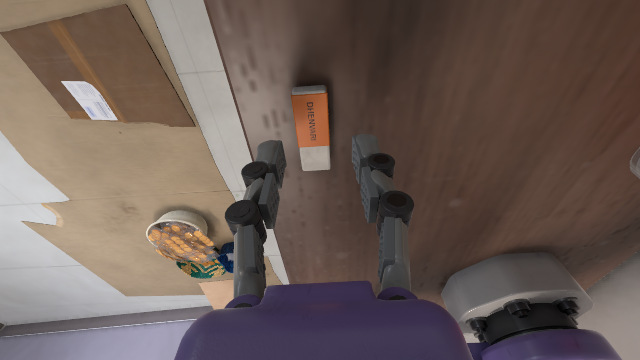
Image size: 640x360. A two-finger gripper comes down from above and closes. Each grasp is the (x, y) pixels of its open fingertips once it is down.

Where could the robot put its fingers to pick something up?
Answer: [[282, 130], [344, 126]]

